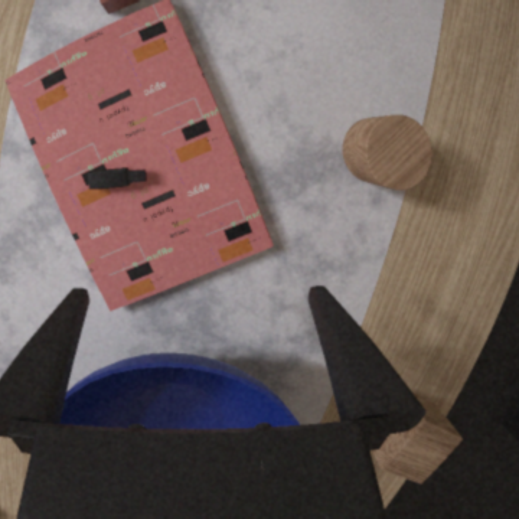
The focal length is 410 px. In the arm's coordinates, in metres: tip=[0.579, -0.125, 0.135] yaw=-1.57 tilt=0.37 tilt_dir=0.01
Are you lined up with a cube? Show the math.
Cube: at (418, 446)
Where the gripper would land: (198, 234)
Error right in the image ≈ 0.179 m
Error up in the image ≈ -0.166 m
Image right, in the arm's axes = (cos(yaw), sin(yaw)) = (cos(-1.57), sin(-1.57)) = (0.001, -1.000)
Image up, in the arm's axes = (-sin(yaw), cos(yaw)) = (1.000, 0.001)
Move = error right × image right + error up × image up = 0.179 × (0.001, -1.000) + (-0.166) × (1.000, 0.001) = (-0.166, -0.179) m
Target = tip + move = (0.579, -0.125) + (-0.166, -0.179) = (0.413, -0.304) m
Distance to move = √((-0.166)² + (-0.179)²) = 0.244 m
Lined up (within 0.02 m)? 0.244 ≥ 0.02, so no
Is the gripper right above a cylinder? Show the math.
Cylinder: at (388, 152)
Where the gripper would land: (198, 234)
Error right in the image ≈ 0.117 m
Error up in the image ≈ 0.060 m
Image right, in the arm's axes = (cos(yaw), sin(yaw)) = (cos(-1.57), sin(-1.57)) = (0.001, -1.000)
Image up, in the arm's axes = (-sin(yaw), cos(yaw)) = (1.000, 0.001)
Move = error right × image right + error up × image up = 0.117 × (0.001, -1.000) + 0.060 × (1.000, 0.001) = (0.060, -0.117) m
Target = tip + move = (0.579, -0.125) + (0.060, -0.117) = (0.639, -0.242) m
Distance to move = √(0.060² + (-0.117)²) = 0.131 m
Lined up (within 0.02 m)? 0.131 ≥ 0.02, so no
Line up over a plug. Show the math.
Plug: at (114, 178)
Where the gripper would land: (198, 234)
Error right in the image ≈ -0.054 m
Error up in the image ≈ 0.041 m
Image right, in the arm's axes = (cos(yaw), sin(yaw)) = (cos(-1.57), sin(-1.57)) = (0.001, -1.000)
Image up, in the arm's axes = (-sin(yaw), cos(yaw)) = (1.000, 0.001)
Move = error right × image right + error up × image up = -0.054 × (0.001, -1.000) + 0.041 × (1.000, 0.001) = (0.041, 0.054) m
Target = tip + move = (0.579, -0.125) + (0.041, 0.054) = (0.620, -0.071) m
Distance to move = √(0.041² + 0.054²) = 0.068 m
Lined up to begin with (within 0.02 m)? 0.068 ≥ 0.02, so no
